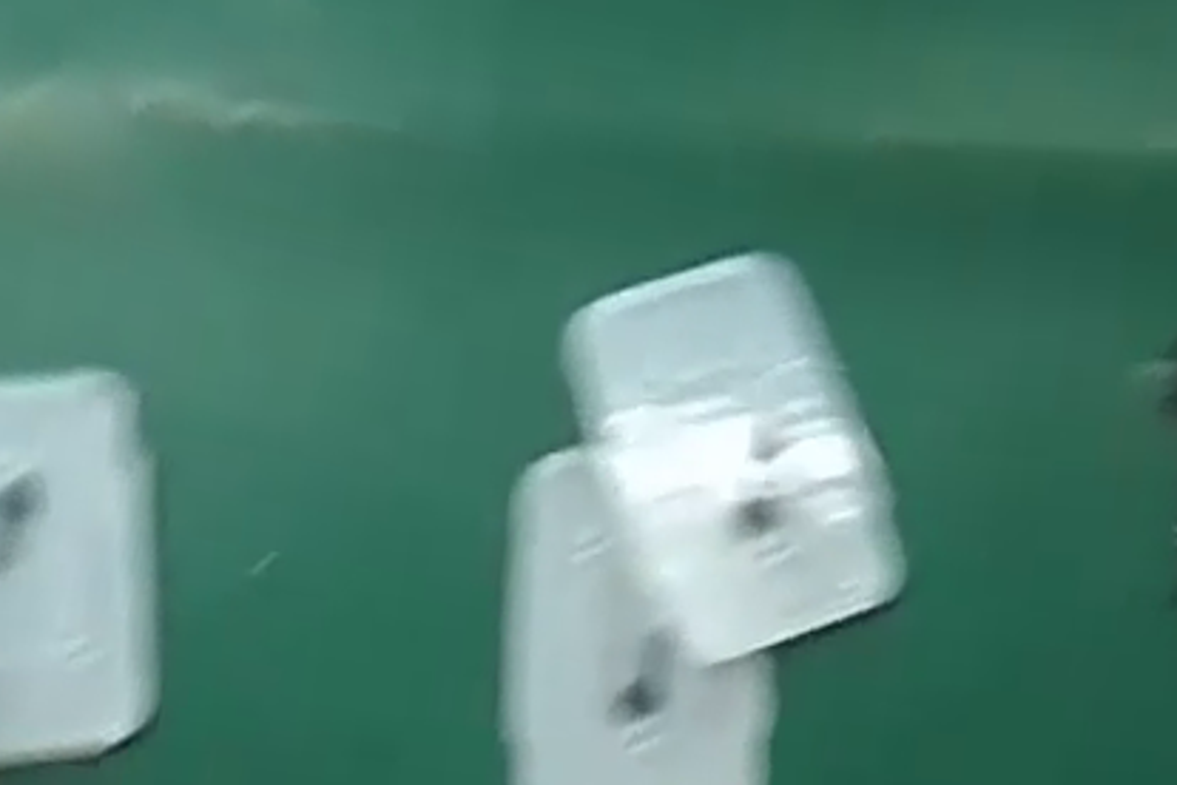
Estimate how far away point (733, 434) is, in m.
0.33
